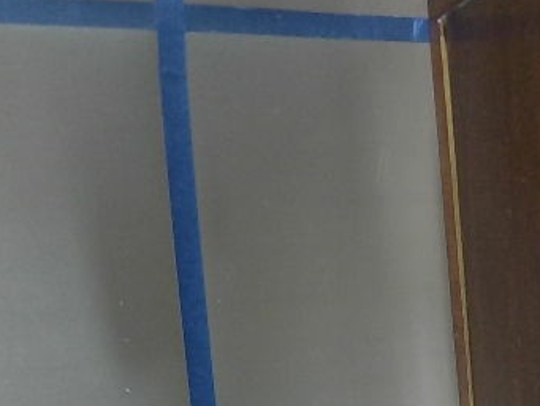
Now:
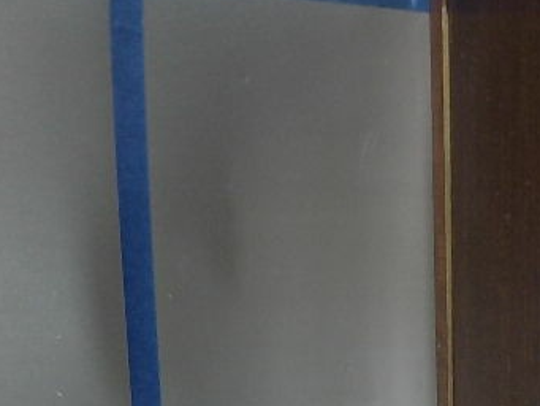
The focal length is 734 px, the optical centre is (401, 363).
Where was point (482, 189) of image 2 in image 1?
[486, 190]
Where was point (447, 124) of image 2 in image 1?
[452, 137]
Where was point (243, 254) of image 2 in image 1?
[279, 261]
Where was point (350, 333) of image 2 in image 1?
[377, 327]
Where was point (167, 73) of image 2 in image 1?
[208, 109]
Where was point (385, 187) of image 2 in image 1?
[401, 196]
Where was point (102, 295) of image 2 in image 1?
[161, 303]
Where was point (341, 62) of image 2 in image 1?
[356, 90]
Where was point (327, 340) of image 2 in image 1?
[356, 334]
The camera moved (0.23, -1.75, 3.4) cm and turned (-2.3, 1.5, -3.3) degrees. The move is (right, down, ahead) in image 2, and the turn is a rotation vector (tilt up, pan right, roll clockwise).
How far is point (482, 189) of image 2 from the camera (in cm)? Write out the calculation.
Match in image 1: (486, 190)
Lens distortion: small
Without the rotation = (486, 190) rotated by (2.3, -1.5, 3.3) degrees = (478, 164)
Parallax in y = 164 − 189 = -25 px
Pixels from centre = 164 − 363 = -199 px
Depth = (focal length × move down − pixels from centre × move ahead) / parallax = (734 × (-1.75) − (-199) × 3.4) / (-25) = (-1284.5 − (-676.6)) / (-25) = -607.9 / (-25) = 24.3 cm
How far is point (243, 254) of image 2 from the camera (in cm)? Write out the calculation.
Match in image 1: (279, 261)
Lens distortion: small
Without the rotation = (279, 261) rotated by (2.3, -1.5, 3.3) degrees = (265, 223)
Parallax in y = 223 − 254 = -31 px
Pixels from centre = 223 − 363 = -140 px
Depth = (focal length × move down − pixels from centre × move ahead) / parallax = (734 × (-1.75) − (-140) × 3.4) / (-31) = (-1284.5 − (-476)) / (-31) = -808.5 / (-31) = 26.1 cm
